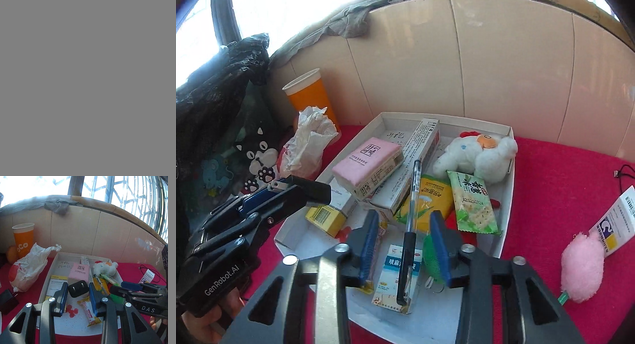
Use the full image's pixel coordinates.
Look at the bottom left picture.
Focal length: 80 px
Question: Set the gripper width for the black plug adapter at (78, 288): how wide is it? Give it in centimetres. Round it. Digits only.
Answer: 3

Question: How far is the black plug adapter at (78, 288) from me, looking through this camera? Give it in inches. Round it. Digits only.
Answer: 4

